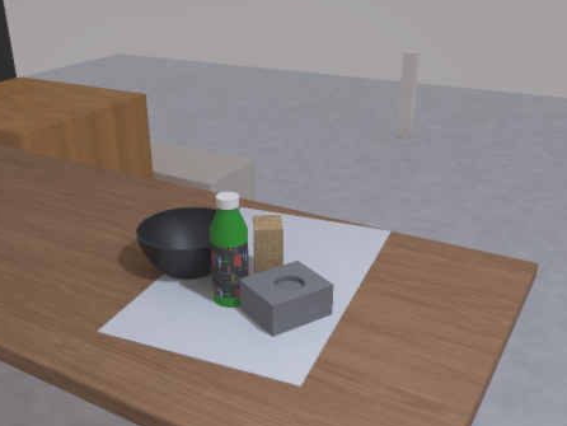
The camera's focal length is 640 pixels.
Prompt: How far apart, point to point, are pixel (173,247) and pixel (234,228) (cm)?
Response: 22.1 centimetres

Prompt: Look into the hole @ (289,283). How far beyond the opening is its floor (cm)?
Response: 0.8 centimetres

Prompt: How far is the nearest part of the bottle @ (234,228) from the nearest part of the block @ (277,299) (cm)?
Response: 0.5 centimetres

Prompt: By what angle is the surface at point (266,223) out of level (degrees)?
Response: 1°

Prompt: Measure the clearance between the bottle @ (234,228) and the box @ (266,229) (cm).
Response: 1.4 centimetres

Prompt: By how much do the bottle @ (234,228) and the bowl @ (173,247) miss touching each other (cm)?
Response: 1.9 centimetres

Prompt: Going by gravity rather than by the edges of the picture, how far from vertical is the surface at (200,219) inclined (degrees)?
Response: 16°

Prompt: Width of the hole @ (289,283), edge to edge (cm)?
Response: 4.0 centimetres

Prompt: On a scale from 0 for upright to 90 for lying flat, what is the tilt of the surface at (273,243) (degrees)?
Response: 0°

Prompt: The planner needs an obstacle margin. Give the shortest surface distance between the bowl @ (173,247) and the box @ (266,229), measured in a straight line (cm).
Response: 2.7 centimetres

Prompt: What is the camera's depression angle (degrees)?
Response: 24°

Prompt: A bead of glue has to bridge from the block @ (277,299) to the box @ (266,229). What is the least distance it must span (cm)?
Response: 1.0 centimetres

